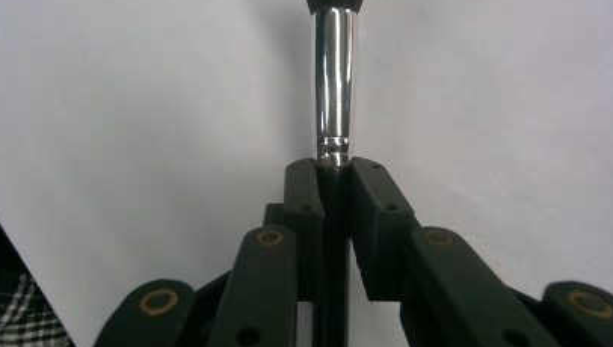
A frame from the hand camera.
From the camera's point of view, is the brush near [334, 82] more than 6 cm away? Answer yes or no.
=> yes
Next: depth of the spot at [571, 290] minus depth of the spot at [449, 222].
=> -6.9 cm
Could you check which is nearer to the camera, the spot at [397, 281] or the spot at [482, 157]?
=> the spot at [397, 281]
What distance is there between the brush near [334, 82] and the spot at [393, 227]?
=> 4.2 cm
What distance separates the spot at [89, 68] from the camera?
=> 14.0 cm
